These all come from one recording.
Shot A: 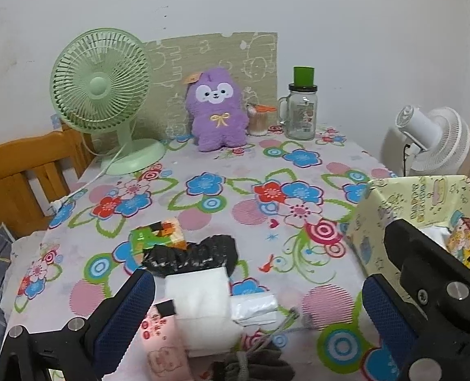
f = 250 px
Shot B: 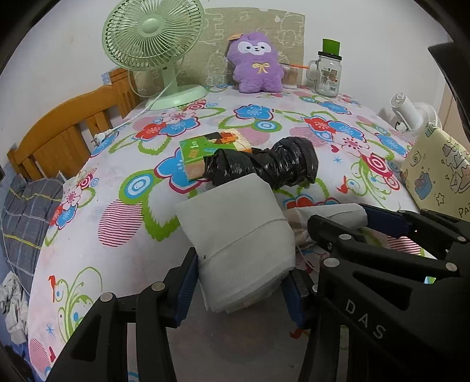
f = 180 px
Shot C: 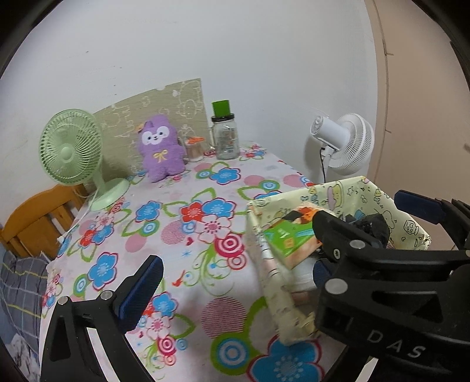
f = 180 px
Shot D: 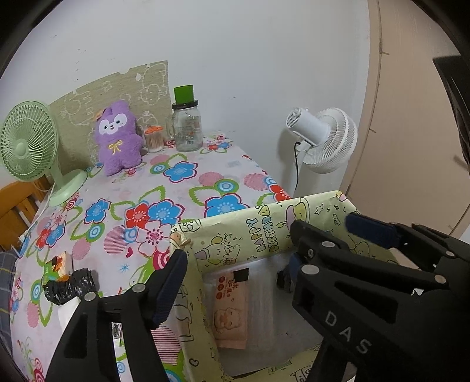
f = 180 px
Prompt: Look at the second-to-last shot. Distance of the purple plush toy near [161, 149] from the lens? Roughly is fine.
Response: The purple plush toy near [161, 149] sits 49 centimetres from the camera.

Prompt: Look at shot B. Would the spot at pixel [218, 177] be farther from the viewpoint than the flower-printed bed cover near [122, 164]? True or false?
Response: false

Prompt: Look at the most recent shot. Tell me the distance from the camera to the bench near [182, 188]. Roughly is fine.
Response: The bench near [182, 188] appears at a camera distance of 36 centimetres.

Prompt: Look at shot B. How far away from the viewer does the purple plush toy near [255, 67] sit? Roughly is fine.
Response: The camera sees the purple plush toy near [255, 67] at a depth of 39 centimetres.

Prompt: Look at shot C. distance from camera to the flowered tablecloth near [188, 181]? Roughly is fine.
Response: By my estimate, the flowered tablecloth near [188, 181] is 48 centimetres from the camera.

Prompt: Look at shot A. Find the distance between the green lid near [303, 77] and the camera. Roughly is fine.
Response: The distance from the camera to the green lid near [303, 77] comes out to 54 centimetres.

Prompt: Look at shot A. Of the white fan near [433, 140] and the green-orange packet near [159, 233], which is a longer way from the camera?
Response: Of the white fan near [433, 140] and the green-orange packet near [159, 233], the more remote from the camera is the white fan.

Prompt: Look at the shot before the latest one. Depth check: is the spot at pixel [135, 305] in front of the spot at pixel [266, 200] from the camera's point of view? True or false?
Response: true

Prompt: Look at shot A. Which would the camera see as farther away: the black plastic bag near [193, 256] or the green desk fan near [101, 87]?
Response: Ranking the black plastic bag near [193, 256] and the green desk fan near [101, 87] by depth, the farther comes out as the green desk fan.

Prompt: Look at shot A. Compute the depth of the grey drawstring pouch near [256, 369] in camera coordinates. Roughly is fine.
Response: The distance from the camera to the grey drawstring pouch near [256, 369] comes out to 16 centimetres.

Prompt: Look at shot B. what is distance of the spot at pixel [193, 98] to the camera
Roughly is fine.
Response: The z-distance from the camera to the spot at pixel [193, 98] is 40 centimetres.

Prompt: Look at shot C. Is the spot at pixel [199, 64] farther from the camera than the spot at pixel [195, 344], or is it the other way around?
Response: When the spot at pixel [199, 64] and the spot at pixel [195, 344] are compared by camera distance, the farther is the spot at pixel [199, 64].

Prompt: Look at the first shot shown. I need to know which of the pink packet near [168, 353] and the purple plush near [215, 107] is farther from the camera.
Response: Measured from the camera, the farther of the pink packet near [168, 353] and the purple plush near [215, 107] is the purple plush.

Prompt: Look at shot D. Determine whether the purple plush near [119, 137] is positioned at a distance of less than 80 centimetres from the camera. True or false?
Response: true

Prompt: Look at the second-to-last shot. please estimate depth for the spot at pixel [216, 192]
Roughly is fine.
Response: The depth of the spot at pixel [216, 192] is 42 centimetres.

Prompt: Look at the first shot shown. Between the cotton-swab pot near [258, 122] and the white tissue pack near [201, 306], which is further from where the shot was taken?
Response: Comparing how far the white tissue pack near [201, 306] and the cotton-swab pot near [258, 122] are from the camera, the farther is the cotton-swab pot.

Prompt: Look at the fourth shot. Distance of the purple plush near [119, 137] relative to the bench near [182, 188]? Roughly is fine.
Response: The distance separating the bench near [182, 188] and the purple plush near [119, 137] is roughly 26 centimetres.

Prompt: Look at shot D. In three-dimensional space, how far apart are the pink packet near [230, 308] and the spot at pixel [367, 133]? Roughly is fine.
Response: A string stretched from the pink packet near [230, 308] to the spot at pixel [367, 133] would measure 116 centimetres.

